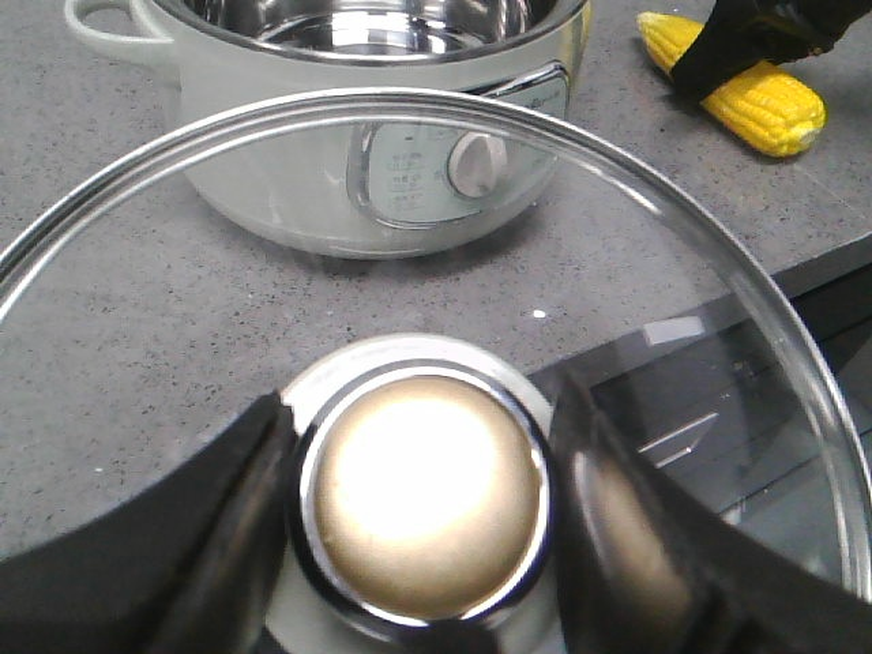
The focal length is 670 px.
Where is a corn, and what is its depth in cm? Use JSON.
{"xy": [765, 105], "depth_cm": 46.2}
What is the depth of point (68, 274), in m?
0.372
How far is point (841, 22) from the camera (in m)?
0.423
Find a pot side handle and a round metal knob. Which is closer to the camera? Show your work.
Pot side handle: at (153, 51), depth ≈ 30.9 cm
Round metal knob: at (428, 476), depth ≈ 10.5 cm
Compare the depths: 10.5 < 30.9
Closer: round metal knob
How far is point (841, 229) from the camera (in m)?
0.435
